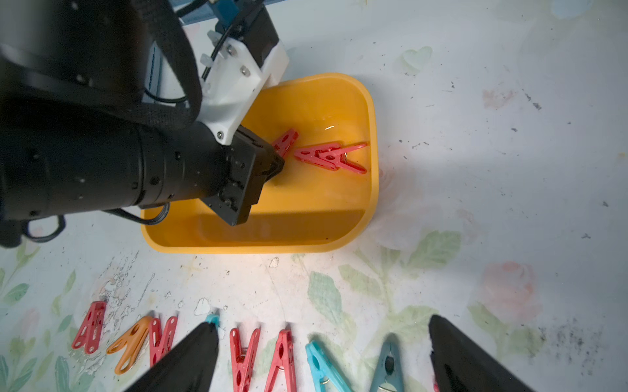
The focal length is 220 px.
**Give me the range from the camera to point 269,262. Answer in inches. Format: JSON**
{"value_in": 10}

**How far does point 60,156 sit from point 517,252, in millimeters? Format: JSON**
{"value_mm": 310}

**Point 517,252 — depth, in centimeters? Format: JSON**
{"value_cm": 20}

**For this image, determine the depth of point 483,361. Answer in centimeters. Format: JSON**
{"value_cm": 7}

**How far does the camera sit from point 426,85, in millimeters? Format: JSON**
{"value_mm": 266}

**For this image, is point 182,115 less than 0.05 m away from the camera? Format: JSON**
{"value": false}

